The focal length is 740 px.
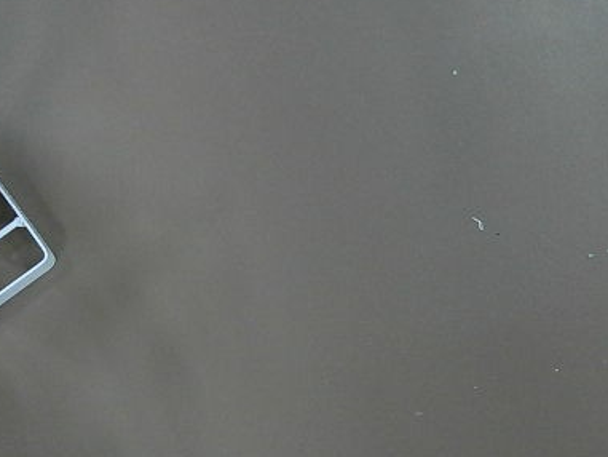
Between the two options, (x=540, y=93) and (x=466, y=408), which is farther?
(x=540, y=93)

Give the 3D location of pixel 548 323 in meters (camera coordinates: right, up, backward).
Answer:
(0.126, -0.049, -0.390)

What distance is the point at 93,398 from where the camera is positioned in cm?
36.9

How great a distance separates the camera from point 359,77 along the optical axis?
1.373ft

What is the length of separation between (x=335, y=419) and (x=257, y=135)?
0.514ft

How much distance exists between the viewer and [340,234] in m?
0.396

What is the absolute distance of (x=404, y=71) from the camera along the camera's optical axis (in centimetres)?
42.0

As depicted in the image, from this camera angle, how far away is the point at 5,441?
0.362 metres

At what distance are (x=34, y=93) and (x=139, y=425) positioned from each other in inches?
7.52

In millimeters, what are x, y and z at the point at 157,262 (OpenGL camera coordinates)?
(-77, -18, -388)

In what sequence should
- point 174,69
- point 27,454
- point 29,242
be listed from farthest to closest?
point 174,69 → point 29,242 → point 27,454

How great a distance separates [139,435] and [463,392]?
0.165 meters

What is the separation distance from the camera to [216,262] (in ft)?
1.277

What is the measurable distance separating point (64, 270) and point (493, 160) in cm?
23.8

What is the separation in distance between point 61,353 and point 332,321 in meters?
0.141

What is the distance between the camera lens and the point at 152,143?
1.323ft

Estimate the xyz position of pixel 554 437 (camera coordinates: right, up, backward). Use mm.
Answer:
(125, -104, -377)

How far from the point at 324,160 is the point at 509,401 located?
157 millimetres

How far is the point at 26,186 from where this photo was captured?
0.394m

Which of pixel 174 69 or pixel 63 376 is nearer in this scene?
pixel 63 376

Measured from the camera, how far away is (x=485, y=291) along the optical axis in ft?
1.288

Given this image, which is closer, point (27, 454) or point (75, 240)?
point (27, 454)

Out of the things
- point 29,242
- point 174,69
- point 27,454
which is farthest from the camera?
point 174,69
